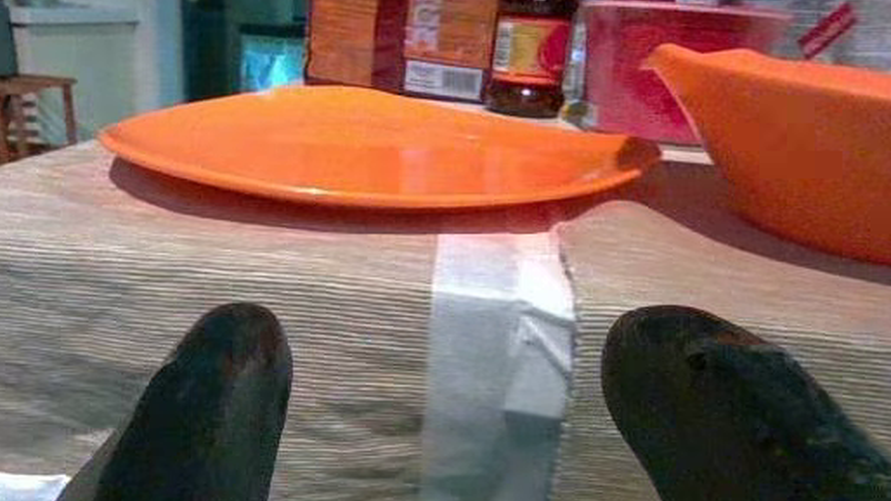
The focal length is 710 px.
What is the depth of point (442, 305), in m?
0.194
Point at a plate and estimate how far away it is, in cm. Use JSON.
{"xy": [361, 134], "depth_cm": 37.6}
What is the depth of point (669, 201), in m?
0.287
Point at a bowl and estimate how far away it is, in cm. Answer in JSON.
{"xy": [839, 186], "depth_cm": 21.9}
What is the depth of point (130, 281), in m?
0.203
